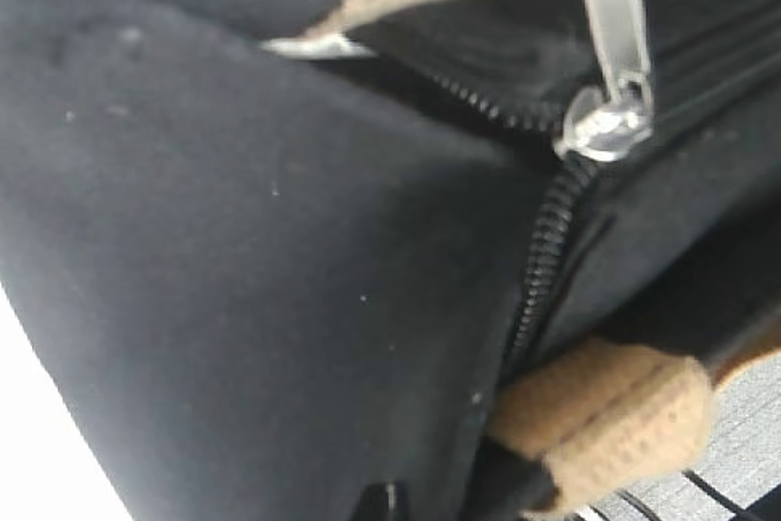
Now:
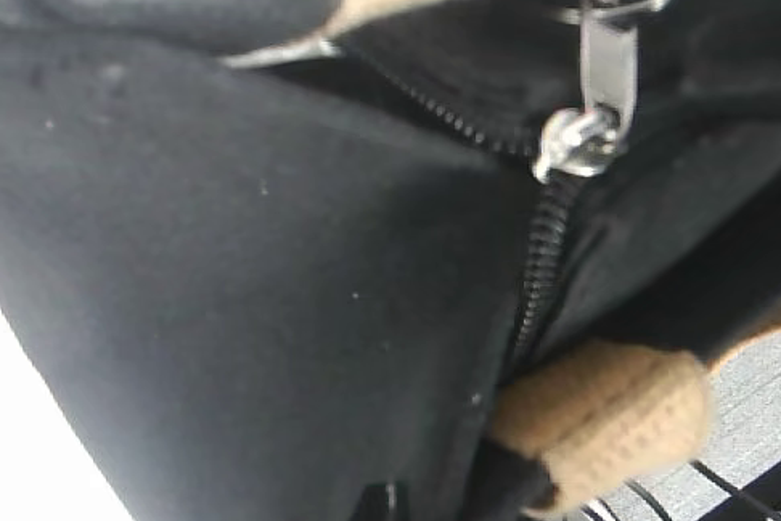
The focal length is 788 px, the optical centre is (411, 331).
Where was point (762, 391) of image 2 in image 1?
[767, 409]
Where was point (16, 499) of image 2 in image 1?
[24, 518]
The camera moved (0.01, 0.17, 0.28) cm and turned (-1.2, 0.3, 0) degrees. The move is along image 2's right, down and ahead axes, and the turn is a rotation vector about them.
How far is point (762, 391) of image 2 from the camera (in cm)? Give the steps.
Same point in image 1: (767, 409)
Lens distortion: small
Corrected for the turn = (767, 409) rotated by (1.2, -0.3, 0) degrees = (761, 392)
Shift in x = 761 − 762 = -1 px, too small to triangulate
Depth ≈ 141.9 cm
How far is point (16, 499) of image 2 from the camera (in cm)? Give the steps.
Same point in image 1: (24, 518)
Lens distortion: small
Corrected for the turn = (24, 518) rotated by (1.2, -0.3, 0) degrees = (21, 501)
Shift in x = 21 − 16 = 5 px, too small to triangulate
Depth ≈ 28.2 cm
